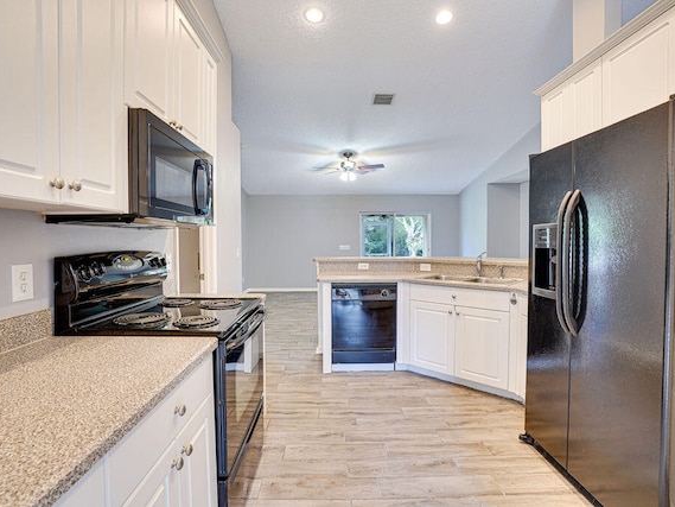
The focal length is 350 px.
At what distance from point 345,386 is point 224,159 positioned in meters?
2.23

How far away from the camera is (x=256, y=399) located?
1908 mm

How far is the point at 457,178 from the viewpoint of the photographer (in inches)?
296

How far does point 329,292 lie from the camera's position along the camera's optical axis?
10.8 feet

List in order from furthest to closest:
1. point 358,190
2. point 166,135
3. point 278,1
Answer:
point 358,190, point 278,1, point 166,135

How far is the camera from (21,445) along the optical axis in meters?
0.62

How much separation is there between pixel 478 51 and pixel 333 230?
5723mm

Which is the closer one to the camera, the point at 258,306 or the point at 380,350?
the point at 258,306

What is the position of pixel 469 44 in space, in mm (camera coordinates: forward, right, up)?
(3253, 1207, 1917)

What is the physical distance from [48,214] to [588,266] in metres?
2.22

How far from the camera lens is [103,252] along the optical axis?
1.58 meters

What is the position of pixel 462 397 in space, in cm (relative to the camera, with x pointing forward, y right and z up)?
(278, 98, -113)

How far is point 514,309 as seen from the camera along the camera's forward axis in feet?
8.50

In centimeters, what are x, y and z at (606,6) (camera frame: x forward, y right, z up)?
(216, 163, 150)

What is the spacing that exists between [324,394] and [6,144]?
2.54 meters

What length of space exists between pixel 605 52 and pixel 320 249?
7194mm

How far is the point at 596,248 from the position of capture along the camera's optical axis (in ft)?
5.16

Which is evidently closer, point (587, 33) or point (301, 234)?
point (587, 33)

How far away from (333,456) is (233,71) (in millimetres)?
3541

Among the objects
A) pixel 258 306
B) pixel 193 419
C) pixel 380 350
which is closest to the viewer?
pixel 193 419

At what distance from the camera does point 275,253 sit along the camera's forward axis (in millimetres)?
8671

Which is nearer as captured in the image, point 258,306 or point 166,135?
point 166,135

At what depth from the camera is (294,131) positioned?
4.96 metres
